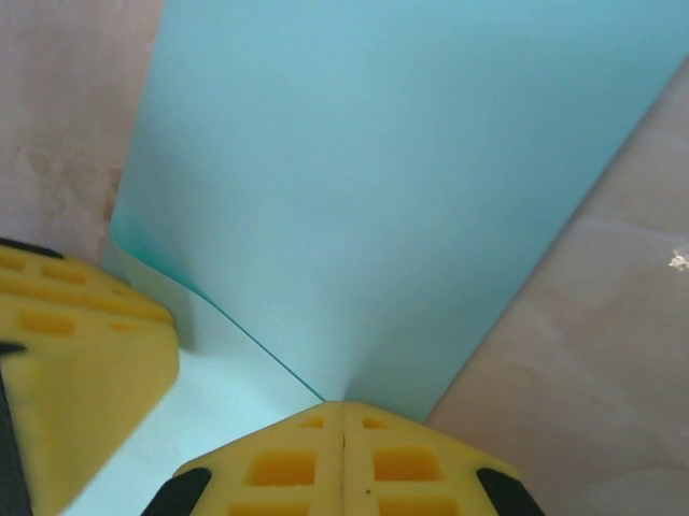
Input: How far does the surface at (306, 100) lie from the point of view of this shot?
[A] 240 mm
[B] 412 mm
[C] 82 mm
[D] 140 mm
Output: C
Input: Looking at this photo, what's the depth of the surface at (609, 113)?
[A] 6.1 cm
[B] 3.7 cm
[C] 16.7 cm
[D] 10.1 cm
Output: A
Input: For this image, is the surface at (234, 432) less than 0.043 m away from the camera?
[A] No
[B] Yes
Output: A
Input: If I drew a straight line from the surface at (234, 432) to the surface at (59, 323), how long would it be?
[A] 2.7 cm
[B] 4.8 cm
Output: B
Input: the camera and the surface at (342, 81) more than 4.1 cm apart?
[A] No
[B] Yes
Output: B
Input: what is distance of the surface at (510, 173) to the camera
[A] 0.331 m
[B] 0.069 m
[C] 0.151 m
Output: B
